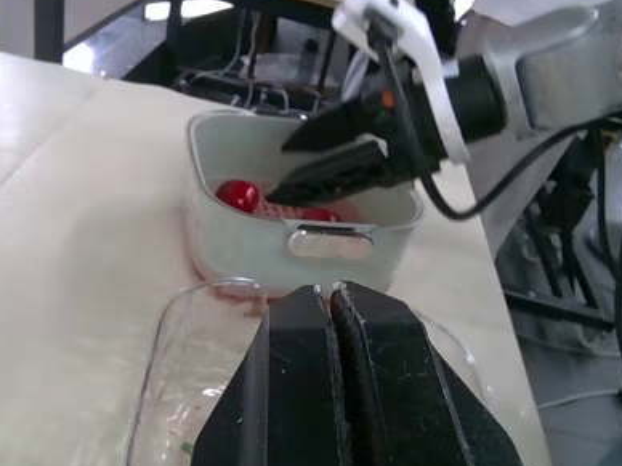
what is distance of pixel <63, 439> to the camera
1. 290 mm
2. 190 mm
1
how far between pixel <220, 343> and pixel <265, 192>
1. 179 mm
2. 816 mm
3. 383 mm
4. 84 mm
1
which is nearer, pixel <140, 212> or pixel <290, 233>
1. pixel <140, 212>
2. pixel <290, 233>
2
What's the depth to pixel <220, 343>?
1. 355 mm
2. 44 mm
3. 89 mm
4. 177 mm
1
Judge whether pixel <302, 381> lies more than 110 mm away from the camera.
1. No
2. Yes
1
